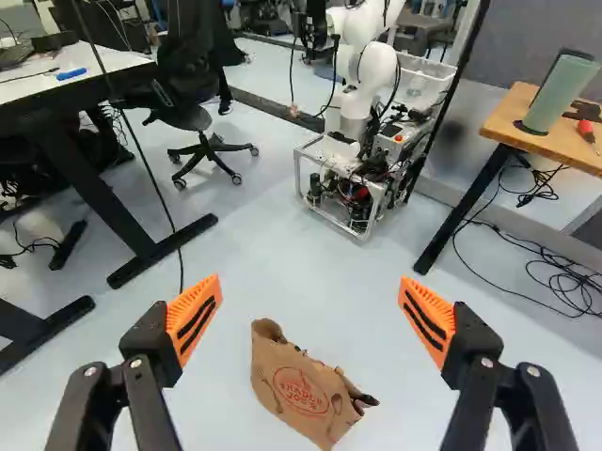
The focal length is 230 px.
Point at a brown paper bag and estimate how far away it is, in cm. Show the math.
Pixel: (274, 362)
Edges: (251, 351), (352, 425)
Size in pixels = sqrt((352 - 251)**2 + (425 - 351)**2) = 125 px
Real size ~ 33.0 cm
Distance from the camera = focal length * real size / size in pixels = 230 * 33.0 / 125 = 60.7 cm
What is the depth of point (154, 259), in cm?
112.3
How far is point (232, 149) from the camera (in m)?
1.70
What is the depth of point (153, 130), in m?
2.16
